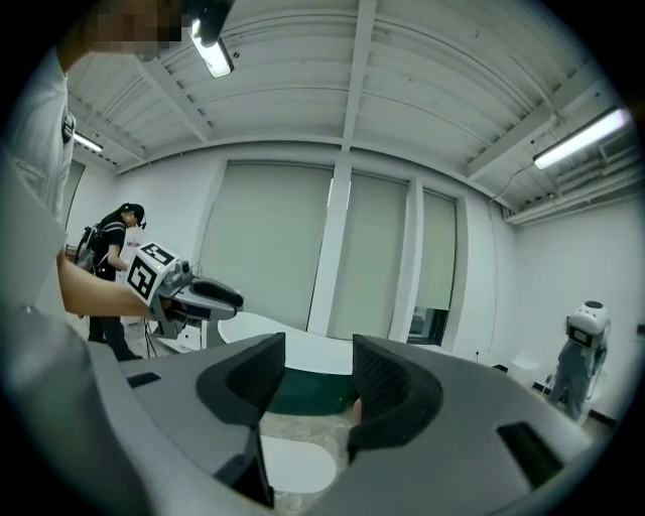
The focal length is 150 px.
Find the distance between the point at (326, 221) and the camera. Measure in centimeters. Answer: 157.2 cm
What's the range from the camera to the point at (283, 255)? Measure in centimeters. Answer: 165.2 cm
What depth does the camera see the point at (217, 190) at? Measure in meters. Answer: 1.697 m
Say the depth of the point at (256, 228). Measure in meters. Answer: 1.671 m
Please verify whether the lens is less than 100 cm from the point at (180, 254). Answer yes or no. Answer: No
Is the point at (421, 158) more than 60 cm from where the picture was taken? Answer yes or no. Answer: Yes
